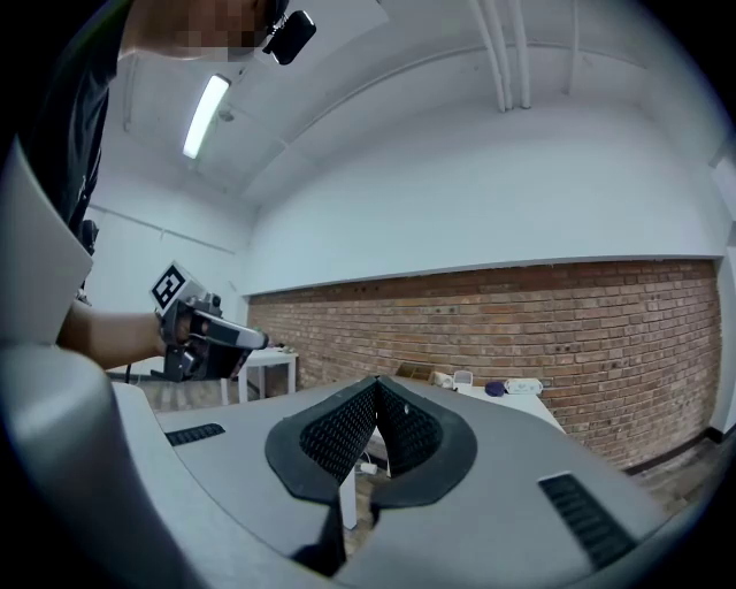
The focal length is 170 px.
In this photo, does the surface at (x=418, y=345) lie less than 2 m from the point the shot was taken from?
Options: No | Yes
Yes
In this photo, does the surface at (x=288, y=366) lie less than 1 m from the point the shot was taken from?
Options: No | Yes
No
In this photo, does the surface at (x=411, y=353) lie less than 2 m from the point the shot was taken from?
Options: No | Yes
Yes
